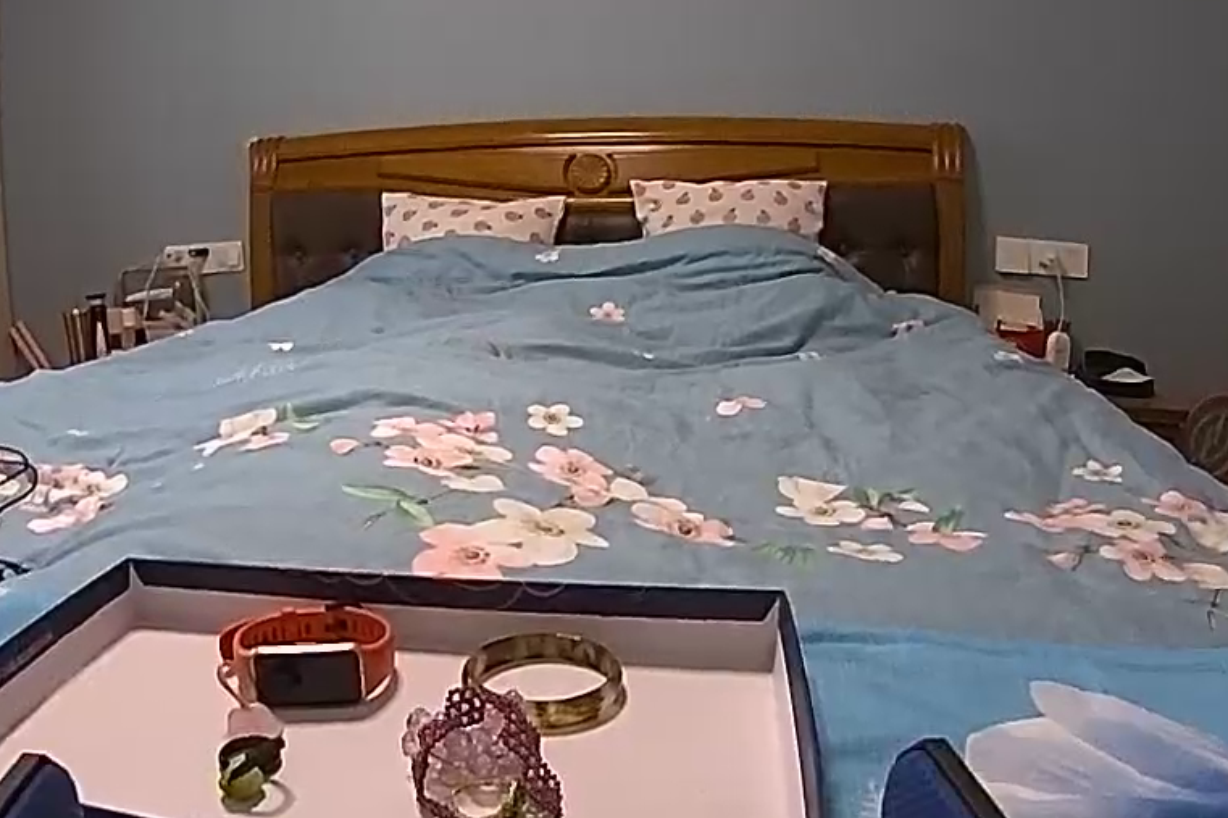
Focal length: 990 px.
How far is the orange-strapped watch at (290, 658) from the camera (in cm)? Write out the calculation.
Real span ≈ 6.9 cm
Opposite edges: (221, 663), (395, 652)
Span in pixels = √((395 − 221)² + (663 − 652)²) = 174 px
Distance = focal length × real span ÷ span in pixels = 990 × 6.9 ÷ 174 = 39.3 cm
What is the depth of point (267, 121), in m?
2.520
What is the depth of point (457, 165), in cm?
233.9
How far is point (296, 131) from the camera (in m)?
2.509
